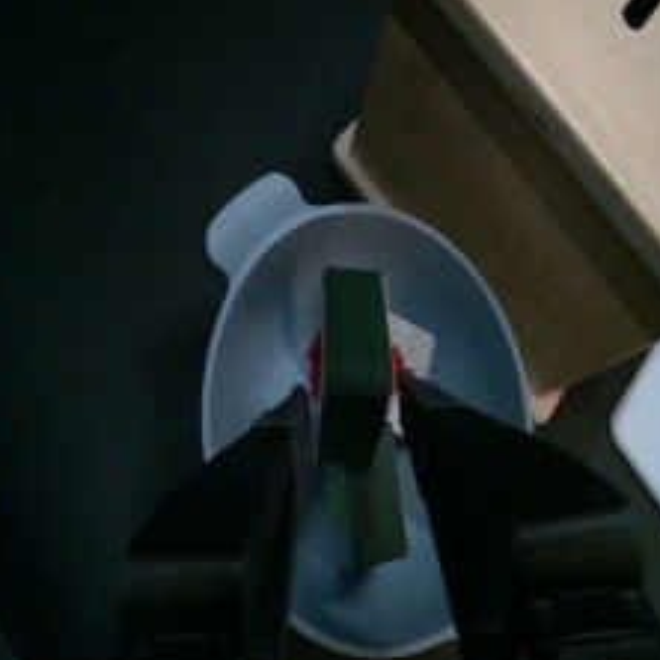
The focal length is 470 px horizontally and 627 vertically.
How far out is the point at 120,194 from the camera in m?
0.220

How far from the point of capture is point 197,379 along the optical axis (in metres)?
0.208

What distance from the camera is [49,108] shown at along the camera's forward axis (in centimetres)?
22.4

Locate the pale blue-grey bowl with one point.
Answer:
[275,331]

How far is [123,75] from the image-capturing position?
0.233m

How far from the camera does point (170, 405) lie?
20.3cm

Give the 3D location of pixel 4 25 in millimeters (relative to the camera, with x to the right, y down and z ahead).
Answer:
(-158, -111, 229)

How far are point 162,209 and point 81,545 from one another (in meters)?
0.114

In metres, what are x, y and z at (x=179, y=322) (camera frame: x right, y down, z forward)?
(-0.067, -0.003, 0.212)

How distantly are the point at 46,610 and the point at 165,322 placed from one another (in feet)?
0.312

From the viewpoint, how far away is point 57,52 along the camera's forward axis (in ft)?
0.756

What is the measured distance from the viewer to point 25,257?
207 mm

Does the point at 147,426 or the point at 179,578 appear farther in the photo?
the point at 147,426

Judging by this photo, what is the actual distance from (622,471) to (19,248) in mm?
298

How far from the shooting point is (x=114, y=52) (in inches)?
9.26

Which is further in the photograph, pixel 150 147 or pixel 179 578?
pixel 150 147

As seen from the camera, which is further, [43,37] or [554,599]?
[43,37]
